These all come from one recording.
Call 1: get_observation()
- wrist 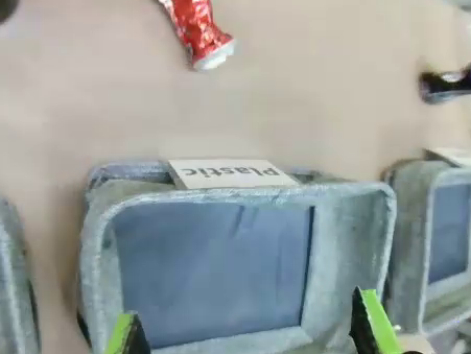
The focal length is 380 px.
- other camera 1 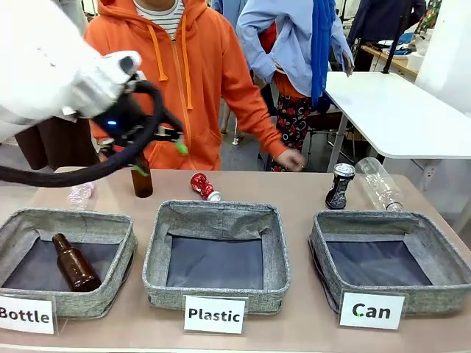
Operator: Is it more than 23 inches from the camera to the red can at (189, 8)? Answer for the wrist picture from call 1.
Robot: Nope.
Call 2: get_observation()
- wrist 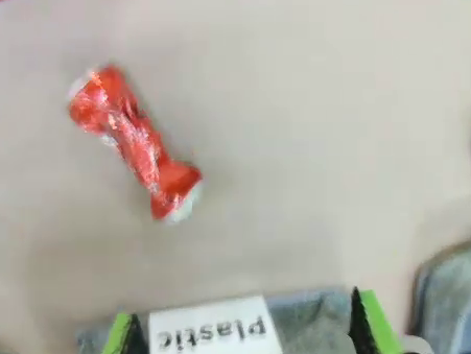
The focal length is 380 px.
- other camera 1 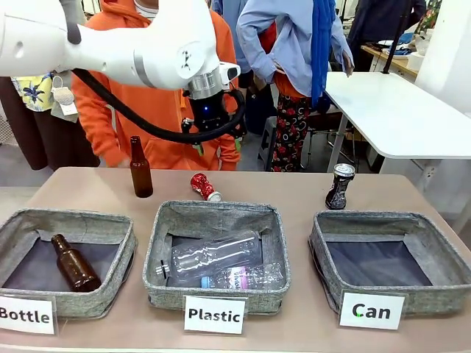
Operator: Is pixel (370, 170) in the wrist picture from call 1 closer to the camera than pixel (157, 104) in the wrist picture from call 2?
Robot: Nope.
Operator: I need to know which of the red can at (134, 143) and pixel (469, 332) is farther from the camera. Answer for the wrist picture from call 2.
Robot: Pixel (469, 332).
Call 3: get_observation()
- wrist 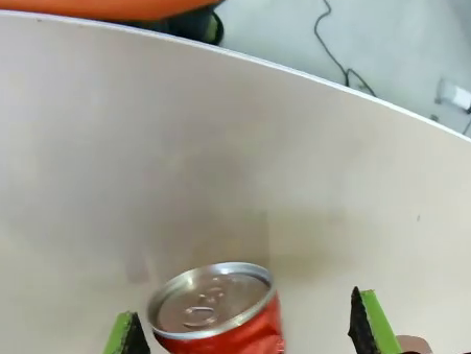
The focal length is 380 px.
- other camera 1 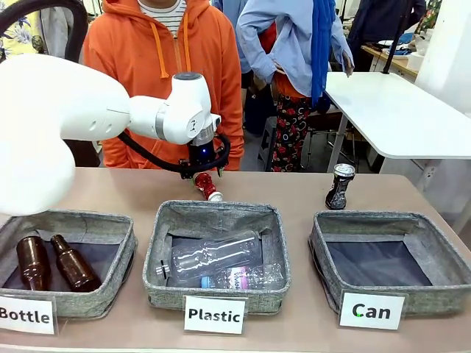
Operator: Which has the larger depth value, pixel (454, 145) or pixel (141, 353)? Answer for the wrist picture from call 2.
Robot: Pixel (454, 145).
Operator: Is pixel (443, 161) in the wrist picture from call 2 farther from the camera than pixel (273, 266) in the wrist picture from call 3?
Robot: Yep.
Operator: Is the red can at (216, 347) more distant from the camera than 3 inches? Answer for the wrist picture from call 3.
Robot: Yep.
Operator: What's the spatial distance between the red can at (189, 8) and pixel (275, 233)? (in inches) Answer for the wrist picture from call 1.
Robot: 9.9 inches.
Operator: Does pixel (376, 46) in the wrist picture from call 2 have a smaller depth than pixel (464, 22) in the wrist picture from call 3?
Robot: Yep.
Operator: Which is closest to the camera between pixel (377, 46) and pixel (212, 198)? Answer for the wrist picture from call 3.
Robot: Pixel (212, 198).
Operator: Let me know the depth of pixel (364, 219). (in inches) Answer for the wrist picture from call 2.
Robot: 14.3 inches.
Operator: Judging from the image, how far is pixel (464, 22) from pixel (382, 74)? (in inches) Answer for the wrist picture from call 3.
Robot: 16.9 inches.
